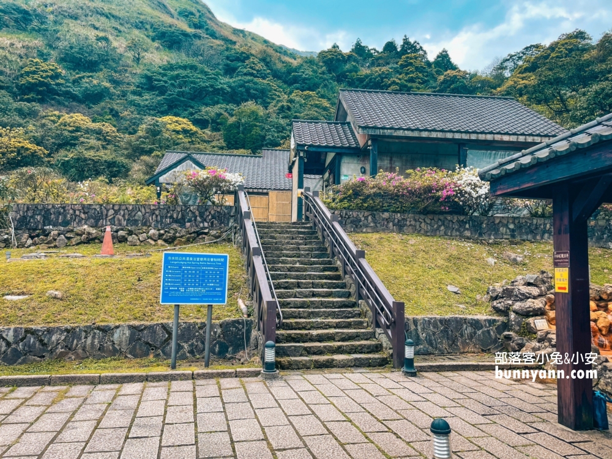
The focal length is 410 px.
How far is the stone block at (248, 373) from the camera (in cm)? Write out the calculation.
Edge pixels: (236, 373), (260, 372)
Physical size ≈ 38.2 cm
Apparent size = √((260 - 236)² + (373 - 372)²) = 24 px
Distance = focal length · physical size / apparent size = 410 · 38.2 / 24 = 652.6 cm
